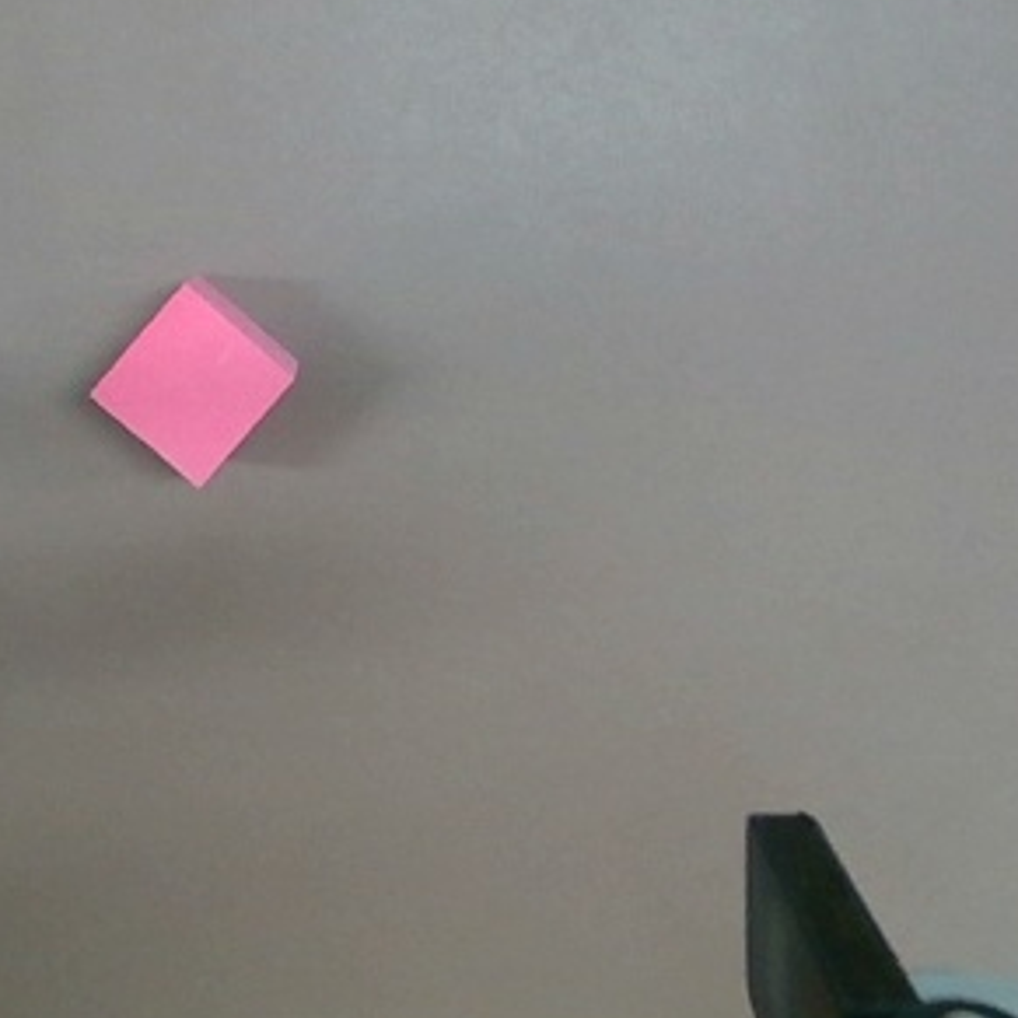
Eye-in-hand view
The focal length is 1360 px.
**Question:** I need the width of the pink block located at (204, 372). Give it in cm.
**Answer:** 5.6 cm

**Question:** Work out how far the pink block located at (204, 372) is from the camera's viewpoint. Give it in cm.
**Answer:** 54.6 cm

